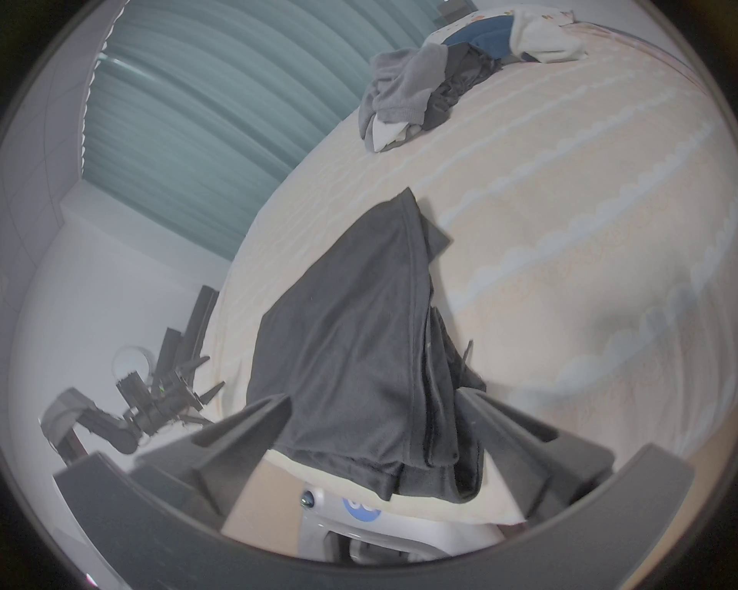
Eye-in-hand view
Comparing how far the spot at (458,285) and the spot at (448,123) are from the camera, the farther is the spot at (448,123).
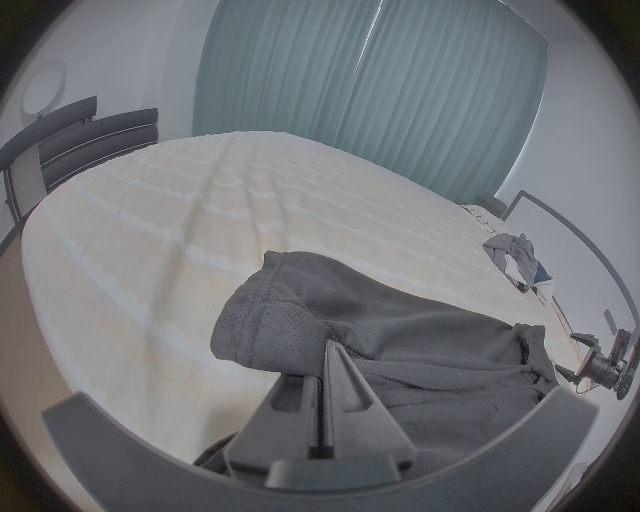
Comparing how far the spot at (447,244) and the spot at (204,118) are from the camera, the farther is the spot at (204,118).
